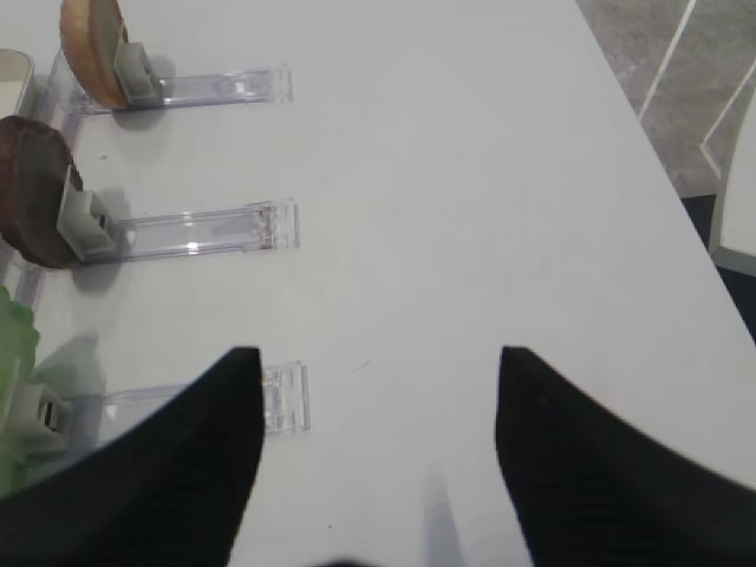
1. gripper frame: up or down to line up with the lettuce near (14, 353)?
down
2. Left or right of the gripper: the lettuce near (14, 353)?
left
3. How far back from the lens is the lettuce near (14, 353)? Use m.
0.289 metres
